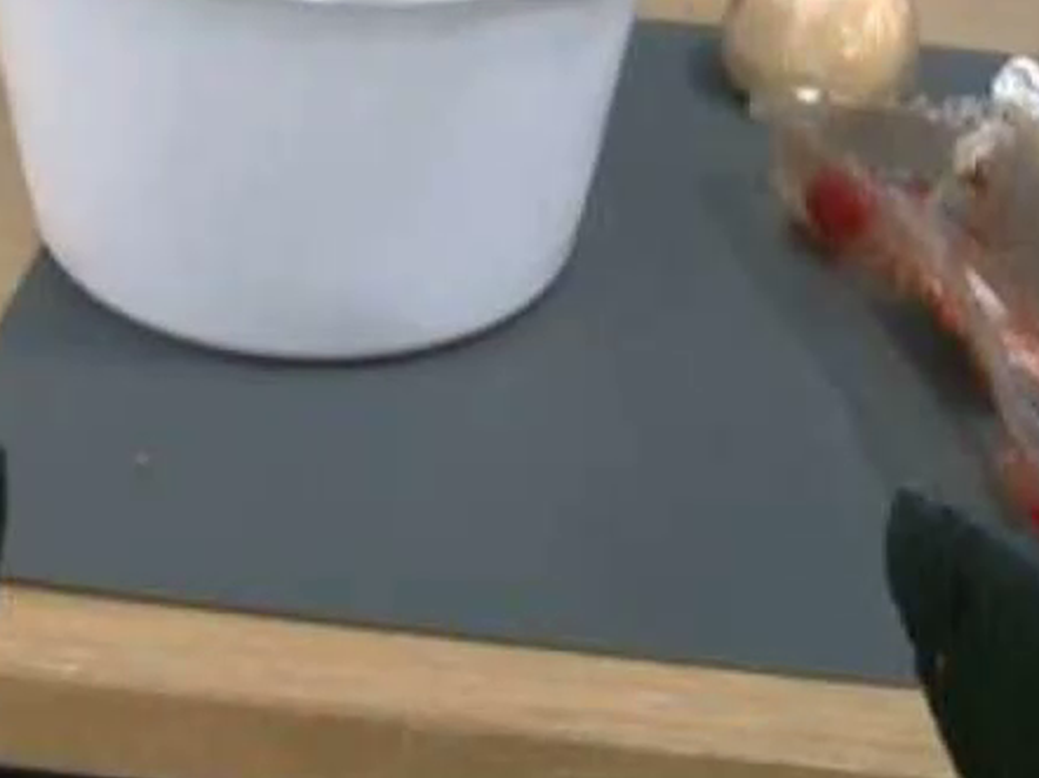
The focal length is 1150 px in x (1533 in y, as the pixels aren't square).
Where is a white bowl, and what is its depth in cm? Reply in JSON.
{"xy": [311, 10], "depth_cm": 27.5}
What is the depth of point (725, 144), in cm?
47.2
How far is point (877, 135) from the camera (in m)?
0.43
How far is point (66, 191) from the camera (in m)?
0.34
